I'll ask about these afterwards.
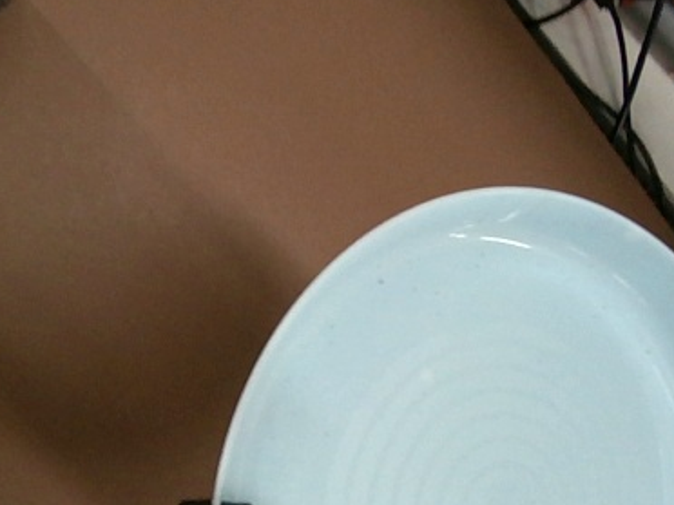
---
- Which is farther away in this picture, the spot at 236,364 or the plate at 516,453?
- The spot at 236,364 is the farther one.
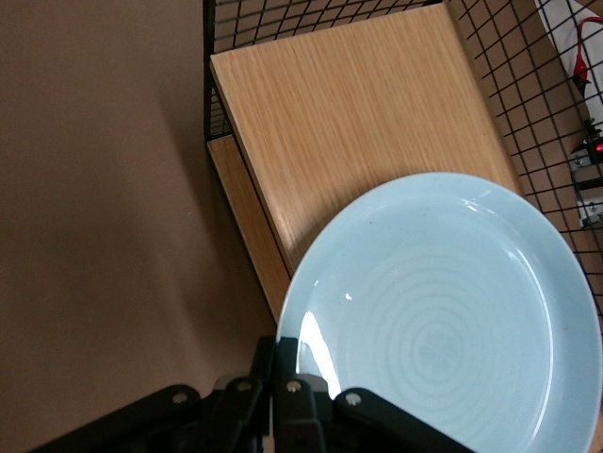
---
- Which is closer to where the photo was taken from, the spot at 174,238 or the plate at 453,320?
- That would be the plate at 453,320.
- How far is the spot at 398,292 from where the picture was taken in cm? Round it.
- Close to 18 cm.
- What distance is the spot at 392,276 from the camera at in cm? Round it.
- The depth is 18 cm.
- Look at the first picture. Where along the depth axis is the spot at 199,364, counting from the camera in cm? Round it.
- That's 47 cm.
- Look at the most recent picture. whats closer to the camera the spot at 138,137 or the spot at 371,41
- The spot at 371,41 is the nearer one.
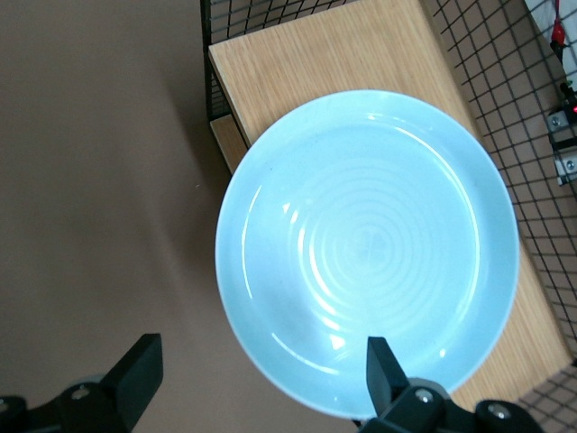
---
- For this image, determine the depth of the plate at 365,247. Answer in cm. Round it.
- Close to 21 cm.
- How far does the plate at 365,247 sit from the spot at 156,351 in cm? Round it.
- Close to 13 cm.
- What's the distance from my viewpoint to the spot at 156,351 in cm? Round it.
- Depth: 14 cm.
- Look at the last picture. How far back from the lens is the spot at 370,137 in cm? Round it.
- Looks like 21 cm.
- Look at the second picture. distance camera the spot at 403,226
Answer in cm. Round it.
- Approximately 18 cm.
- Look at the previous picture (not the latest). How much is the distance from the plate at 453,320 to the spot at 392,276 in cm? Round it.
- Close to 4 cm.
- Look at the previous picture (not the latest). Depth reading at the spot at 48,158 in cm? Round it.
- Roughly 30 cm.
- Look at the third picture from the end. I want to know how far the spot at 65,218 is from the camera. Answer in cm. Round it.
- The spot at 65,218 sits about 43 cm away.
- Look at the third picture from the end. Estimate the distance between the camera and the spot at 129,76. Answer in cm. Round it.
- Close to 45 cm.
